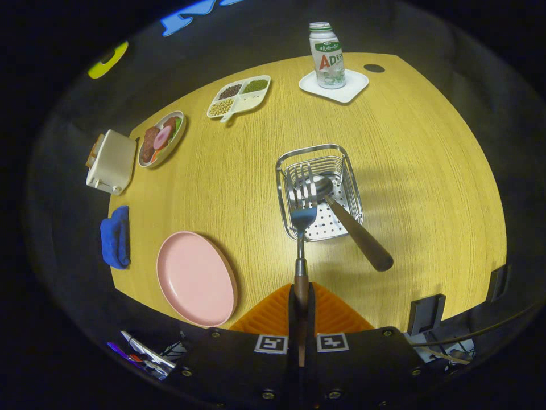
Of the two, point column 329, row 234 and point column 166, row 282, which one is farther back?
point column 166, row 282
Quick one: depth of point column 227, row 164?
approximately 33.1 cm
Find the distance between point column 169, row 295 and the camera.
approximately 29.6 cm
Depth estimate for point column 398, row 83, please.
approximately 25.0 cm
